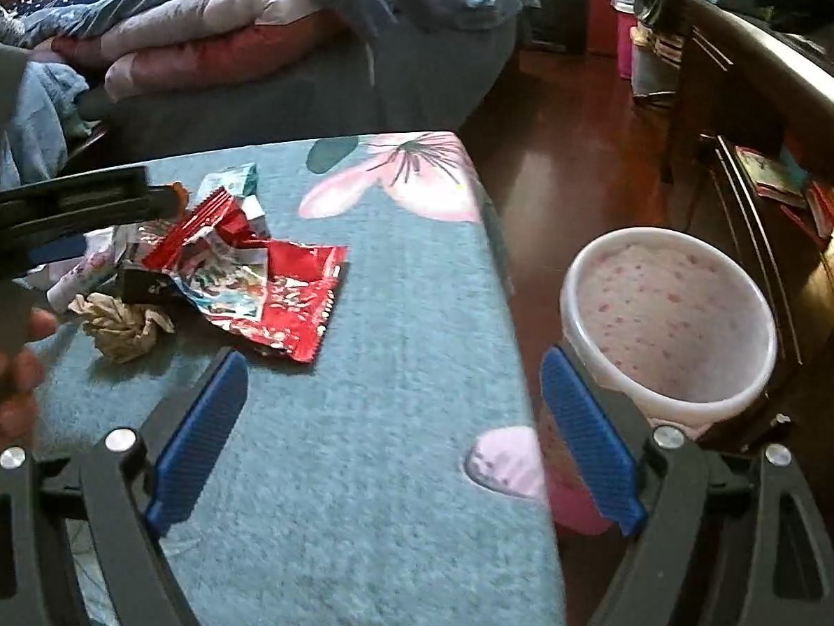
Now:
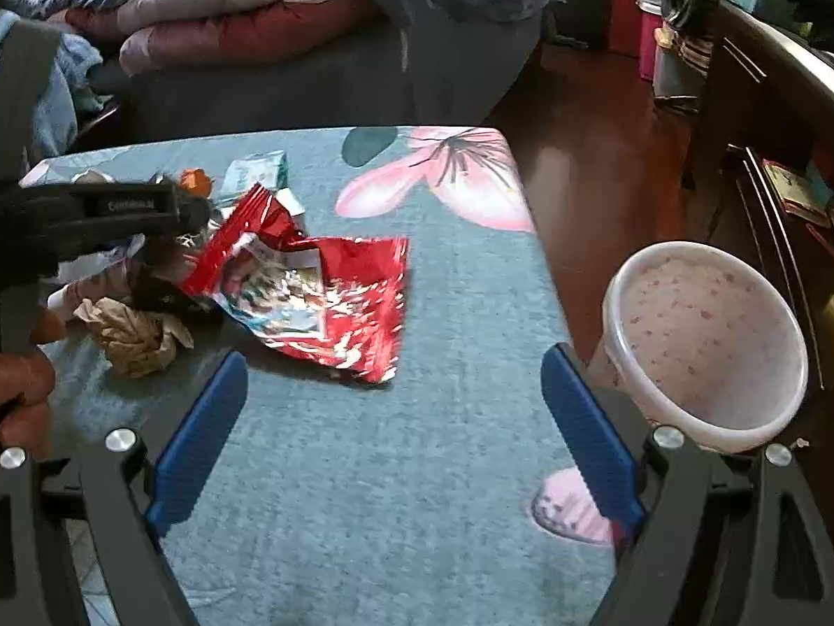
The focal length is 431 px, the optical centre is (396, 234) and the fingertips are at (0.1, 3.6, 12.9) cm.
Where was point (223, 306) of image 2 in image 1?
[179, 286]
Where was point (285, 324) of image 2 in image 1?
[229, 306]
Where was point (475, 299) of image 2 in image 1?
[418, 282]
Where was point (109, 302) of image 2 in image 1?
[99, 296]
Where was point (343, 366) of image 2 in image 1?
[275, 345]
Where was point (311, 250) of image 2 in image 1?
[261, 249]
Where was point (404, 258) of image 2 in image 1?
[342, 253]
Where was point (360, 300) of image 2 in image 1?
[297, 292]
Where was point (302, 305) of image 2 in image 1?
[246, 293]
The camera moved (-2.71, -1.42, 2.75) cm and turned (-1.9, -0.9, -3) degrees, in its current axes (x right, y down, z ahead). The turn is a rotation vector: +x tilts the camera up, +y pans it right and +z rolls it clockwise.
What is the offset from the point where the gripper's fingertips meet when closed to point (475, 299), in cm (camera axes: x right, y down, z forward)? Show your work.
In image 1: (418, 282)
Lens distortion: small
Without the rotation = (418, 282) rotated by (1.9, 0.9, 3) degrees = (423, 269)
Parallax in x = 423 - 475 = -52 px
Pixels from centre = 423 - 396 = 27 px
Depth = (focal length * move right - pixels from centre * move ahead) / parallax = (431 * (-2.71) - 27 * 2.75) / (-52) = (-1168.01 - 74.25) / (-52) = -1242.26 / (-52) = 23.9 cm
Right of the camera = (x - centre x) * depth / focal length = (475 - 396) * 23.9 / 431 = 4.4 cm
Down from the camera = (y - centre y) * depth / focal length = (299 - 234) * 23.9 / 431 = 3.6 cm
From the fingertips = (right, down, depth) - fingertips = (4.4, 3.6, 23.9) - (0.1, 3.6, 12.9) = (4.3, 0.0, 11.0) cm
Between the fingers? no
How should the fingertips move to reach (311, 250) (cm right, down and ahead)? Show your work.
In image 1: (261, 249)
Lens distortion: too large to triangulate
Depth ≈ 23.4 cm
Right of the camera = (x - centre x) * depth / focal length = (311 - 396) * 23.4 / 431 = -4.6 cm
Down from the camera = (y - centre y) * depth / focal length = (250 - 234) * 23.4 / 431 = 0.9 cm
From the fingertips = (right, down, depth) - fingertips = (-4.6, 0.9, 23.4) - (0.1, 3.6, 12.9) = (-4.7, -2.7, 10.5) cm
Between the fingers? no
